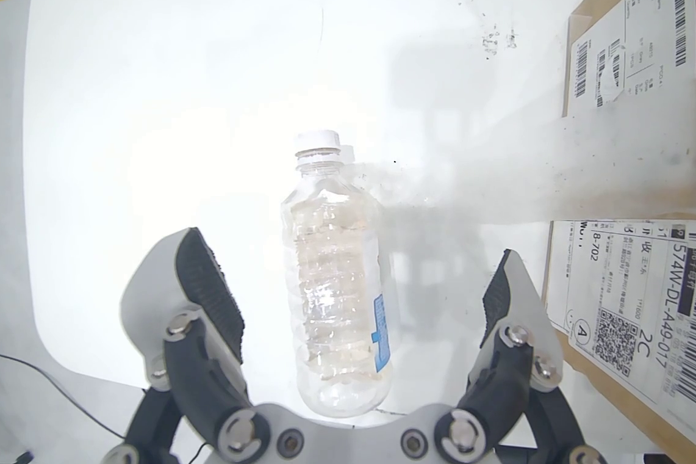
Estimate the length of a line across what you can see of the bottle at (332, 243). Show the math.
Real size: about 18.0 cm
Endpoints: (323, 130), (346, 416)
Size in pixels = sqrt((346 - 323)^2 + (416 - 130)^2) = 287 px
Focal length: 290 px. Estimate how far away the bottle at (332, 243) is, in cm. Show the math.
Depth = focal length * real size / size in pixels = 290 * 18.0 / 287 = 18.2 cm
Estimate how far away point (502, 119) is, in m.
0.21
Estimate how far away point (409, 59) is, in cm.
20.8
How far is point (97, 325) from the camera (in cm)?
26.7
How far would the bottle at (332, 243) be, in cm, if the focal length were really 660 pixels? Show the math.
Depth = focal length * real size / size in pixels = 660 * 18.0 / 287 = 41.4 cm
